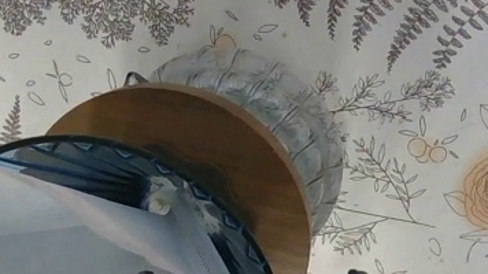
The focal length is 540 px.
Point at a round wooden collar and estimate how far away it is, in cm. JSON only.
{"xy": [187, 125], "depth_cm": 16.3}
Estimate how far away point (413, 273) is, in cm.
28.7
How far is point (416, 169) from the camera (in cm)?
26.6
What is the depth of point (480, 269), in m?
0.280
